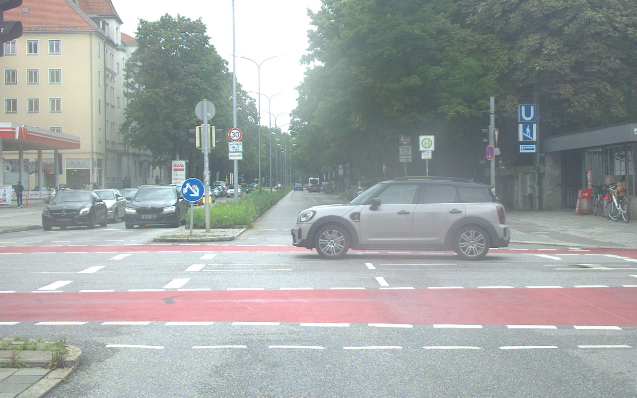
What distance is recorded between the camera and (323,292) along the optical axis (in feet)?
51.2

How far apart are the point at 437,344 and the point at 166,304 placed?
4642 mm

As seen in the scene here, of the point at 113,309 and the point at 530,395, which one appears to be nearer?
the point at 530,395

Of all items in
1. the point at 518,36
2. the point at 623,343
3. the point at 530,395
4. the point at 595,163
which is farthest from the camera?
the point at 518,36

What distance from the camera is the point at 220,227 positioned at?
33.6m

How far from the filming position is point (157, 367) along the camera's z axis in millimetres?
9337

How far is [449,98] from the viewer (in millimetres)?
46072

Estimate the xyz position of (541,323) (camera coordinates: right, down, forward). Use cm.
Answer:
(241, 137, 1220)

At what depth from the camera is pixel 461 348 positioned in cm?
1049

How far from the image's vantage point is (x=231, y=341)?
35.5 ft

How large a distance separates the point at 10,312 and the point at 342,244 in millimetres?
9571

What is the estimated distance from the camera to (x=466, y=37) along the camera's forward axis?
161ft

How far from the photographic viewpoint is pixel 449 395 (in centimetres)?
821

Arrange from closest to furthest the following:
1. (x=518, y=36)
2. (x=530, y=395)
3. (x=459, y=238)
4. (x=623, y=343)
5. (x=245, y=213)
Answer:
1. (x=530, y=395)
2. (x=623, y=343)
3. (x=459, y=238)
4. (x=245, y=213)
5. (x=518, y=36)

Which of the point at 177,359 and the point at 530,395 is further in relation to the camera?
the point at 177,359

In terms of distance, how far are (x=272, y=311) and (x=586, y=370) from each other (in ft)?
16.1

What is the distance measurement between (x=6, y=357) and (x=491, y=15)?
41689 mm

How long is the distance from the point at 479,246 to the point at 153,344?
1194 centimetres

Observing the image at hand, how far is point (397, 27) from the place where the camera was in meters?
46.6

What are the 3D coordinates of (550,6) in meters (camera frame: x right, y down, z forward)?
(9.36, -7.51, 45.53)

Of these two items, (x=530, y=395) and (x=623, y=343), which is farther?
(x=623, y=343)

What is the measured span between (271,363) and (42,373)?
1926mm

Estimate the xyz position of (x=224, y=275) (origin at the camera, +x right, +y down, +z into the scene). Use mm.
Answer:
(-1513, 1311, 18606)
